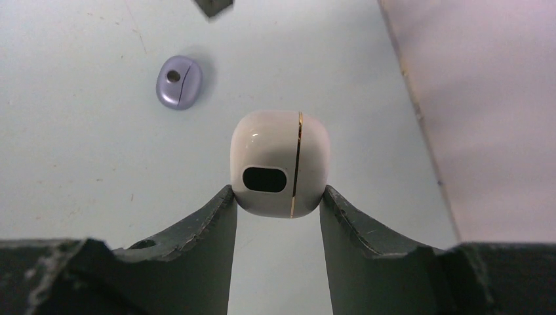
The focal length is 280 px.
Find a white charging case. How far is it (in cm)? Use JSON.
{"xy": [278, 170], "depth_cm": 12.0}
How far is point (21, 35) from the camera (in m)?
0.285
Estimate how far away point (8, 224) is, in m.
0.267
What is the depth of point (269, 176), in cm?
12.1
